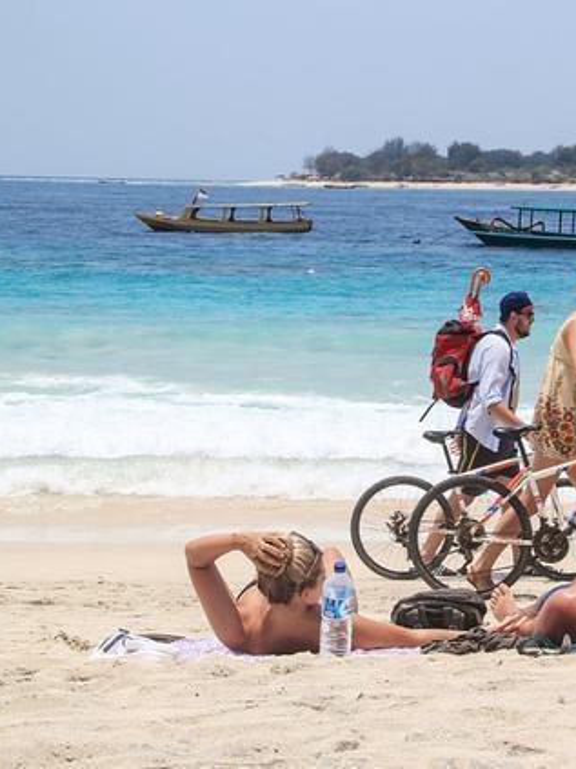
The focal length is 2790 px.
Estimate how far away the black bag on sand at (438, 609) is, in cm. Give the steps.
Opposite edges: (391, 610), (486, 610)
Physical size ≈ 39.2 cm
Size in the image = 486 - 391 = 95 px
Depth = focal length · physical size / size in the image = 2790 · 39.2 / 95 = 1151.2 cm
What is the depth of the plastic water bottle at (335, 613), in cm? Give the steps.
Opposite edges: (341, 558), (335, 656)
Physical size ≈ 36.5 cm
Size in the image = √((341 - 335)² + (656 - 558)²) = 98 px
Depth = focal length · physical size / size in the image = 2790 · 36.5 / 98 = 1039.1 cm
